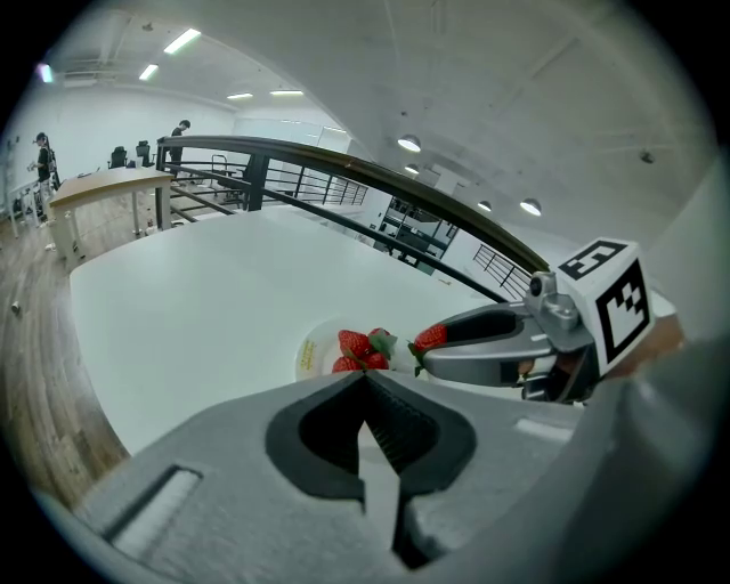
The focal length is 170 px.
Query: Would you say the spot at pixel x=293, y=226 or the spot at pixel x=491, y=200 is farther from the camera?
Result: spot at pixel x=491, y=200
Query: How far does the spot at pixel x=269, y=152 lie from the point of view of this shot (cm)? Number only.
Result: 58.5
Query: Depth difference? the spot at pixel x=402, y=194 vs. the spot at pixel x=436, y=362. Report lengths in cm. Number only.
Result: 43.5
Query: What distance separates the spot at pixel x=258, y=337 from the camera (cm)? Number only.
Result: 17.7
Query: what is distance of the spot at pixel x=383, y=157 to the camera
Report lengths in cm. Number only.
Result: 616.7
